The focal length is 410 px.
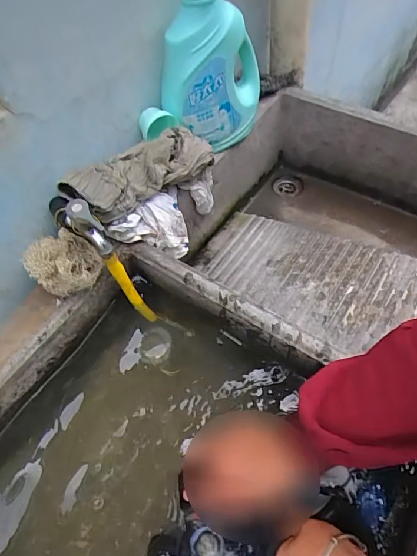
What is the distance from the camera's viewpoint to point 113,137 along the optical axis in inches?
25.28

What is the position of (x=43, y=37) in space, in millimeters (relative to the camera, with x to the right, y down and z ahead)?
(-187, -273, 468)

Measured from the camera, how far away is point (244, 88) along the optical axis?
70.0cm

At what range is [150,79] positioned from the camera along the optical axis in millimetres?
615

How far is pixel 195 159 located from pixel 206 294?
21.1cm

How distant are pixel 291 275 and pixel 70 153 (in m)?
0.398

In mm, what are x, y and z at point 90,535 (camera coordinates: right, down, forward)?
(-156, 342, 548)

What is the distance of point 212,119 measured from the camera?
0.675 m

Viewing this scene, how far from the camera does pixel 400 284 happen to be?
25.24 inches

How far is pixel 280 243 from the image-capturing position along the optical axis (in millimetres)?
762

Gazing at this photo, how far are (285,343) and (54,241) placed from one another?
346 millimetres

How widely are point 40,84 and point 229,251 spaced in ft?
1.373

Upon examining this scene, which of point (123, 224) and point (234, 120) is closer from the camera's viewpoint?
point (123, 224)

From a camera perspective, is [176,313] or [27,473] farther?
[176,313]

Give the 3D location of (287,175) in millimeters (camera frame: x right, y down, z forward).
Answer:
(180, -234, 943)

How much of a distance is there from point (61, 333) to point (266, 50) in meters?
0.698

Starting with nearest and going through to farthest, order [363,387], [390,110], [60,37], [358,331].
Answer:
1. [363,387]
2. [60,37]
3. [358,331]
4. [390,110]

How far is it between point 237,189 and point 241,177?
2.5 cm

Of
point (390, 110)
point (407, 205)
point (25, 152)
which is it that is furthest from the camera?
point (390, 110)

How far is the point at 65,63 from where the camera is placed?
504 mm

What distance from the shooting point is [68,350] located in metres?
0.601

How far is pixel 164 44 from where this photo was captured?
23.42 inches

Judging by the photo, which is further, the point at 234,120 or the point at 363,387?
the point at 234,120
